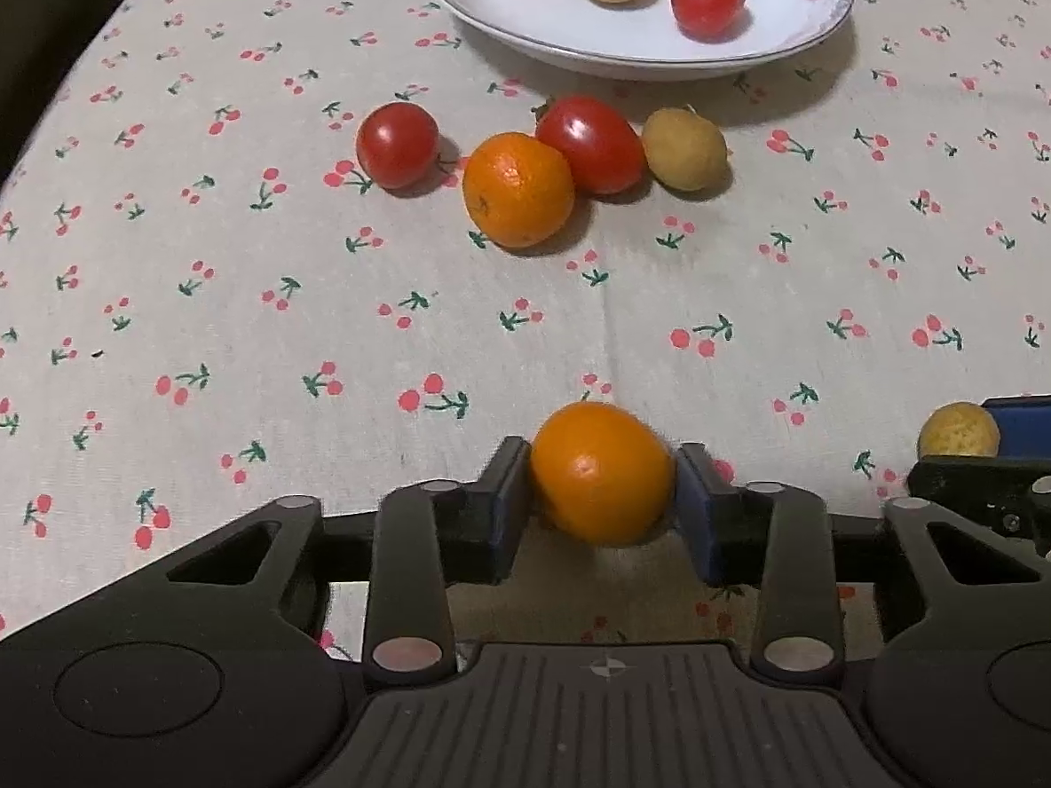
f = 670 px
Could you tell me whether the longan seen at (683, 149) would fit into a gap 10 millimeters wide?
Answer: nope
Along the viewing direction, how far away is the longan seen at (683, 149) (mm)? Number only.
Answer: 210
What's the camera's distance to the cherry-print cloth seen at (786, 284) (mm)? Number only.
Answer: 211
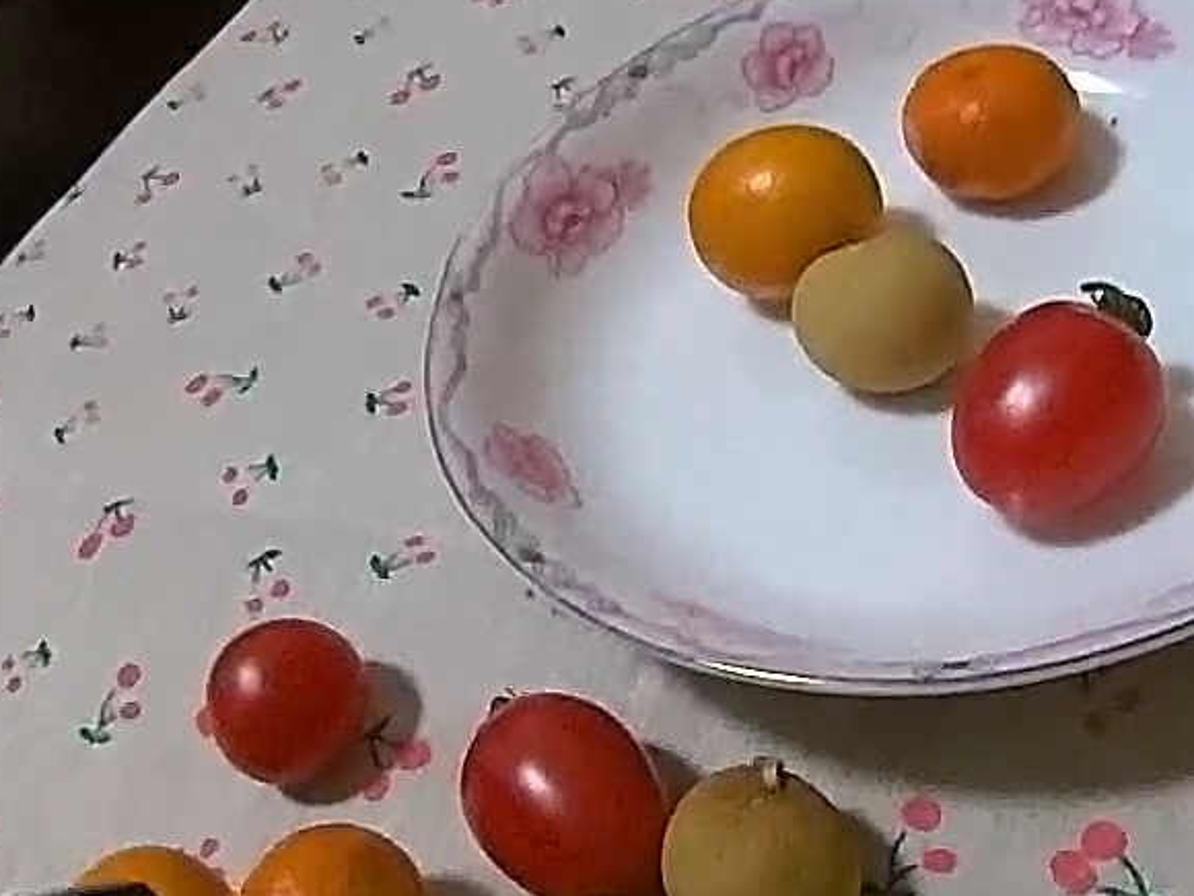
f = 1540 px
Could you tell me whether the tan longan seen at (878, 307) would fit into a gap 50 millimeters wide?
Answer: yep
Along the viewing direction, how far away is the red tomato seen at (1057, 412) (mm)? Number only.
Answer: 228
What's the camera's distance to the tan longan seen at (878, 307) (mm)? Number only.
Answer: 255
